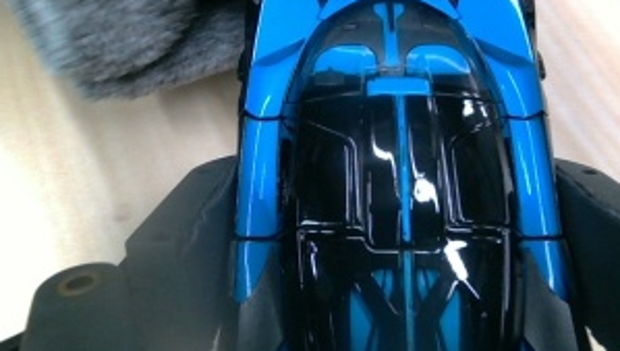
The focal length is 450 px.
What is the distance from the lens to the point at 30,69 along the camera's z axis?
0.170m

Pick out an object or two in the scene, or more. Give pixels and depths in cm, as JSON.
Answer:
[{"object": "blue car", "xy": [399, 169], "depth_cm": 7.1}]

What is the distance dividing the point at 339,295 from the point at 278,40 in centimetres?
4.9

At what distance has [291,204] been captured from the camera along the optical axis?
0.246 ft

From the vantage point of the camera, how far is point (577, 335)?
6.8 centimetres

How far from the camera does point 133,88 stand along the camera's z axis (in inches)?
5.35

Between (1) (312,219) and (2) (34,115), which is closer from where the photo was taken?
(1) (312,219)

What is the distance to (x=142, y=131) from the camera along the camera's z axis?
158mm

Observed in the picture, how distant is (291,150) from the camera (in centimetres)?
7.9

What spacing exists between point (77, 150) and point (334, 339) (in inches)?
4.93

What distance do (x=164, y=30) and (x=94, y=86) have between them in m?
0.027

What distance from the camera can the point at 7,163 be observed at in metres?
0.159

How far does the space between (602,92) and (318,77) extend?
0.120 m

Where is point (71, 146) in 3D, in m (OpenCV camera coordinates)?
(-0.080, -0.010, 0.159)

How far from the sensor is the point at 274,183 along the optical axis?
3.11 inches

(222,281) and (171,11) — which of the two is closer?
(222,281)

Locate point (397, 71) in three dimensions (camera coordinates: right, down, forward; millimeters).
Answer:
(15, -18, 78)

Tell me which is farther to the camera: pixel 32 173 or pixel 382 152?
pixel 32 173
